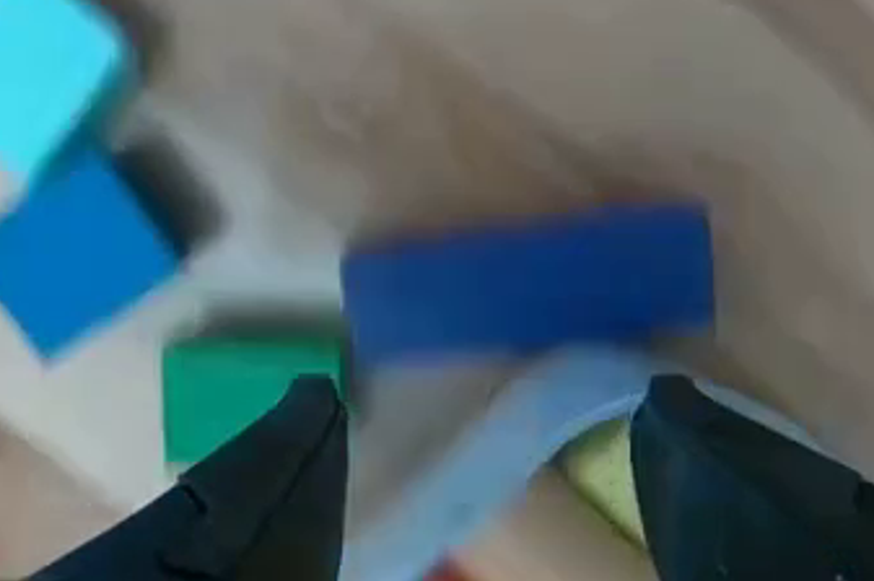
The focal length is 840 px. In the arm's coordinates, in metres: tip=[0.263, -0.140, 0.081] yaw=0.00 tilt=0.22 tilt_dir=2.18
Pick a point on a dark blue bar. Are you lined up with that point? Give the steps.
Dark blue bar: at (530, 284)
Going straight down, the gripper lands at: (499, 315)
Offset right in the picture ~ 0.006 m
Offset up in the picture ~ 0.006 m
Picture right, in the arm's axes = (cos(yaw), sin(yaw)) = (cos(0.00), sin(0.00)) = (1.000, 0.000)
Picture up, in the arm's axes = (-sin(yaw), cos(yaw)) = (0.000, 1.000)
Move = offset right * picture right + offset up * picture up = 0.006 * (1.000, 0.000) + 0.006 * (0.000, 1.000) = (0.006, 0.006) m
New position = tip + move = (0.263, -0.140) + (0.006, 0.006) = (0.269, -0.134) m
Length of the move = sqrt(0.006**2 + 0.006**2) = 0.008 m
Lined up (within 0.02 m)? 0.008 < 0.02, so yes
